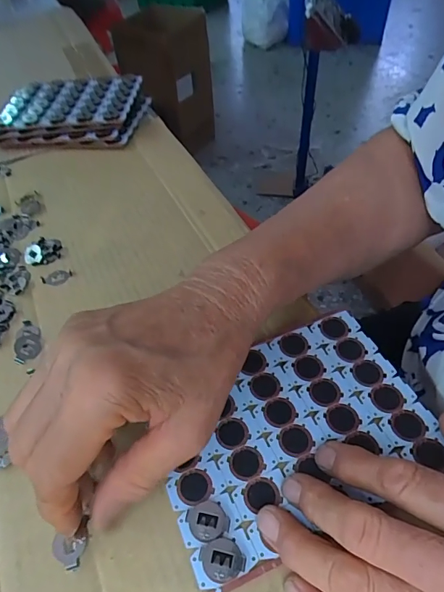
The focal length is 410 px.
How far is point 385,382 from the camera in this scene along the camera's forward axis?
245 mm

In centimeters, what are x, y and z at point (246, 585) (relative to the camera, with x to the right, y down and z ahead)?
(1.1, 13.3, 18.3)

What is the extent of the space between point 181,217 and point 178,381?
21.5cm

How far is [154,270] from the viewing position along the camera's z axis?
1.057 ft

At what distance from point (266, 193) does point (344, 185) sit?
4.930 ft

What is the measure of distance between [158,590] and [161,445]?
0.225 ft

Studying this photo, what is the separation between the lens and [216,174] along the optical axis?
5.921ft

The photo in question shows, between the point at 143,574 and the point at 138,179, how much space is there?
1.085ft

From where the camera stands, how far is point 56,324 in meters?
0.29

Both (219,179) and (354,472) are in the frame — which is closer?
(354,472)

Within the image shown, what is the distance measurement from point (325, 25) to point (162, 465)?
3.916 feet

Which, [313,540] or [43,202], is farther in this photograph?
[43,202]

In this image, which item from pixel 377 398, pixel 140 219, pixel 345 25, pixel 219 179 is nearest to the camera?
pixel 377 398

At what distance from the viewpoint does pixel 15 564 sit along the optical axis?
194 mm

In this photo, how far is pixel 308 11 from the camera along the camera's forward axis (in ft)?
3.44

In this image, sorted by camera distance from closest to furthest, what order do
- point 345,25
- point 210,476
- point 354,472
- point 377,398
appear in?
point 354,472 < point 210,476 < point 377,398 < point 345,25

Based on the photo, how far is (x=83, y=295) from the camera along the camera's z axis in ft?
1.01

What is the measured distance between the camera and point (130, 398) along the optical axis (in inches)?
6.28

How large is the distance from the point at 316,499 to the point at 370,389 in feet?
0.27

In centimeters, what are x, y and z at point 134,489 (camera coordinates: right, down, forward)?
(-4.0, 8.8, 18.2)

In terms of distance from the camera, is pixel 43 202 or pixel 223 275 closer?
pixel 223 275

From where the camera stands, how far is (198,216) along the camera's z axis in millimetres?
360

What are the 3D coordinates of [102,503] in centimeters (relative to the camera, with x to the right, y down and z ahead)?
(-5.4, 9.4, 18.2)
